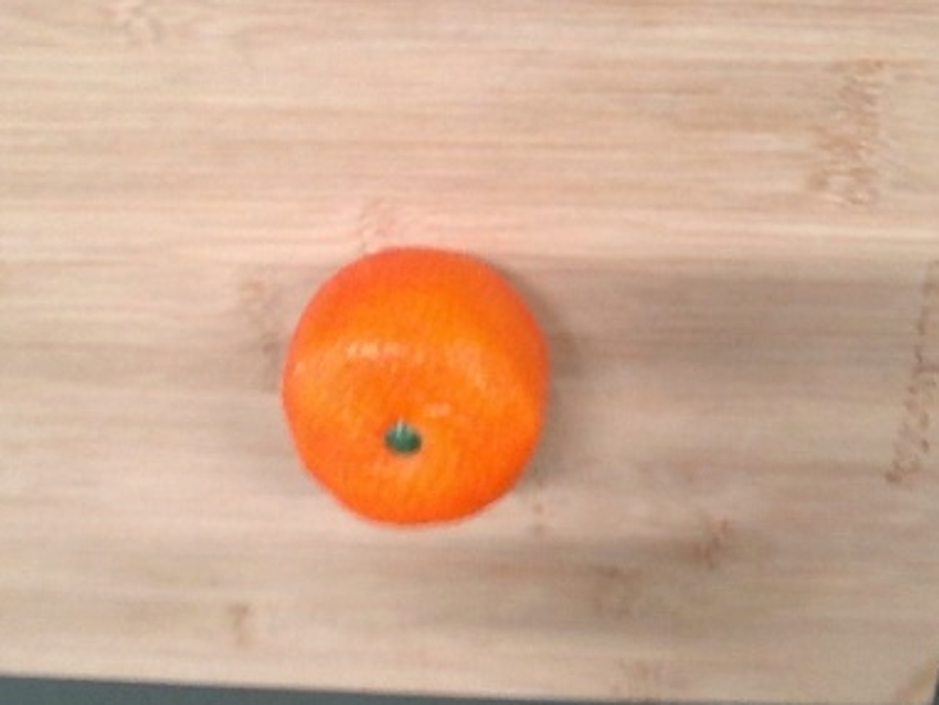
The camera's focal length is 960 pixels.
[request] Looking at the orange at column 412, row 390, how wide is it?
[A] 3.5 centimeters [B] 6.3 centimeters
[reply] B
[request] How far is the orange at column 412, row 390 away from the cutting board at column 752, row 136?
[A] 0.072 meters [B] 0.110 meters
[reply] B
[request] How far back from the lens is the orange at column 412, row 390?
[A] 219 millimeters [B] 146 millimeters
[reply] A
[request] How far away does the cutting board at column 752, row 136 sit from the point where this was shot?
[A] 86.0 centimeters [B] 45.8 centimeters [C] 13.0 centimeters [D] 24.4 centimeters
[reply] D
